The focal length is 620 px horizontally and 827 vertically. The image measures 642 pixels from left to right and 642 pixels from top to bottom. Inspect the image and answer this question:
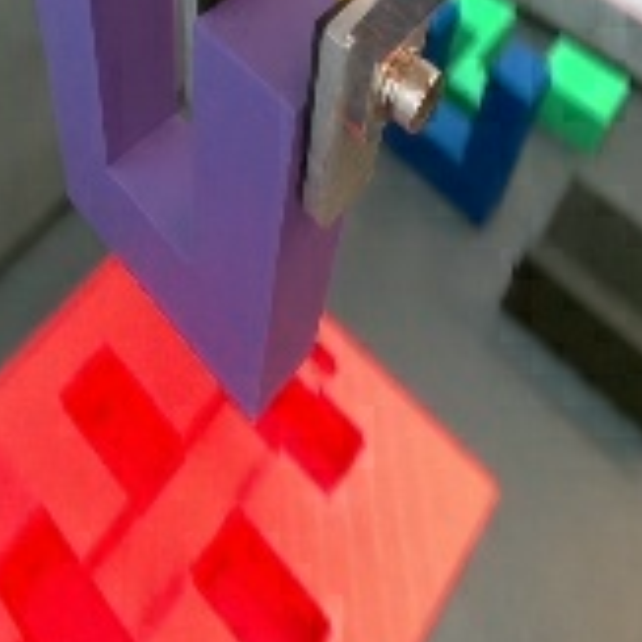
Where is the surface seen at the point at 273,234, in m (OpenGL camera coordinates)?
(-0.011, 0.016, -0.146)

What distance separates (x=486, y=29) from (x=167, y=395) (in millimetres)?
364

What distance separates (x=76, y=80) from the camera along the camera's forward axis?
7.19 inches

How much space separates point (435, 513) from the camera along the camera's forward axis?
328 mm

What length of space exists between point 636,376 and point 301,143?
13.34 inches

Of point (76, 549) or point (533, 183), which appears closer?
point (76, 549)

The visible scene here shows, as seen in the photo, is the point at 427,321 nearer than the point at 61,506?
No

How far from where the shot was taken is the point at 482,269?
1.514ft

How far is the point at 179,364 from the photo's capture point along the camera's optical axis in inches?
13.48

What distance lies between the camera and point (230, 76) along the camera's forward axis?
0.426ft

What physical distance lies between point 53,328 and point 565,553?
1.024 ft

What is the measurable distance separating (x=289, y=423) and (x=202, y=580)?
0.09m

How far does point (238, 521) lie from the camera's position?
1.084 feet

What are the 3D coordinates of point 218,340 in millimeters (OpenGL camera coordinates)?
(-32, -5, -193)

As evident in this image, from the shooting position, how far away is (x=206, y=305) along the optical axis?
0.19 metres

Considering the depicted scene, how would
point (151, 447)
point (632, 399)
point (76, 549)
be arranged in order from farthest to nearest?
point (632, 399) → point (151, 447) → point (76, 549)

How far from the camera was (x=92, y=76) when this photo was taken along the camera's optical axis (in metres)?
0.17

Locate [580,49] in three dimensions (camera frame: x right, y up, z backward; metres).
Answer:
(0.231, 0.183, -0.570)

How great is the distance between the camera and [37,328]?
0.40m

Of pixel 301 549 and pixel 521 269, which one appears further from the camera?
pixel 521 269

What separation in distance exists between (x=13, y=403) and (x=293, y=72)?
0.863 feet

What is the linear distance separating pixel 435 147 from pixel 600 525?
214 mm

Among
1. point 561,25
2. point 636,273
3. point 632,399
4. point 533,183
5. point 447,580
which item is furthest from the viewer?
point 561,25
